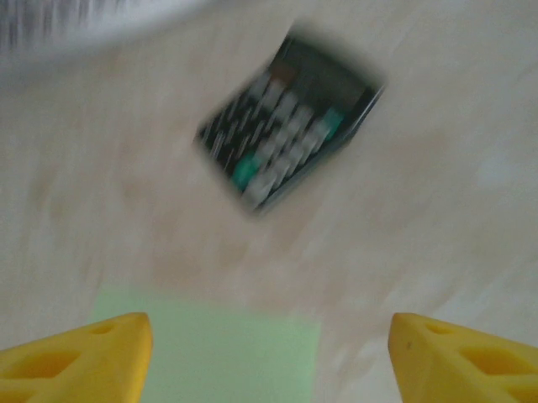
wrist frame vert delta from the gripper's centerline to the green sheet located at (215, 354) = 0.126 meters down.
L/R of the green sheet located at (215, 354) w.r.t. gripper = Left.
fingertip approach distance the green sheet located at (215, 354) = 0.097 meters.
